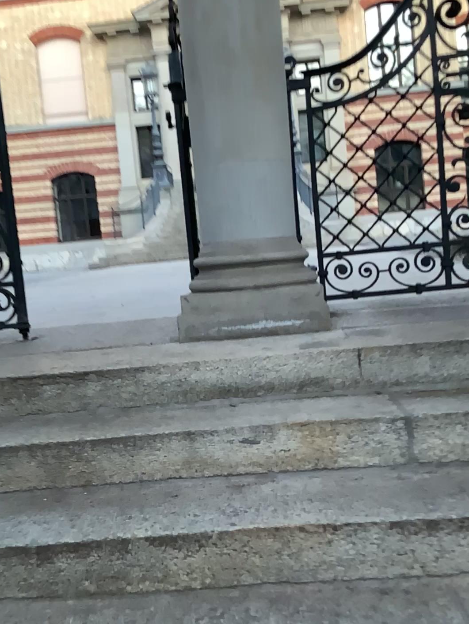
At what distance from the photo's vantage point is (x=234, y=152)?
2613mm

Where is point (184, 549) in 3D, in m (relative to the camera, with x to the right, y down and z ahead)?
(-0.11, 0.51, 1.52)

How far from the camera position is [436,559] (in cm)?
149

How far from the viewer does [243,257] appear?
265 centimetres

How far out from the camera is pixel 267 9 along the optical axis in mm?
2610

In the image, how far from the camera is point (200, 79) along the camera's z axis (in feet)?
8.69

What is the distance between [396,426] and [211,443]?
49 centimetres

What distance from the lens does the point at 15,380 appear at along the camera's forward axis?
2.30 meters

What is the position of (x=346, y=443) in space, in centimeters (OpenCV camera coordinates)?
(29, 34, 183)

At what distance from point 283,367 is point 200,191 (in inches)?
36.5

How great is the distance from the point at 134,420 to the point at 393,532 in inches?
33.1

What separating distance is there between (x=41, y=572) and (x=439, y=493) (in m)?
0.91

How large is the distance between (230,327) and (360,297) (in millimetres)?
982

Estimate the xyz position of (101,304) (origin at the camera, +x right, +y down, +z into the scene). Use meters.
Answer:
(-0.83, -0.05, 4.40)

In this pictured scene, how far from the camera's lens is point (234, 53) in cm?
258

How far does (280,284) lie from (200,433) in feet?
2.73

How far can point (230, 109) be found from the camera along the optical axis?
8.54 feet

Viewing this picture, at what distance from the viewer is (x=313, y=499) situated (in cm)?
165

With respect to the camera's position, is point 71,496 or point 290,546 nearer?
point 290,546
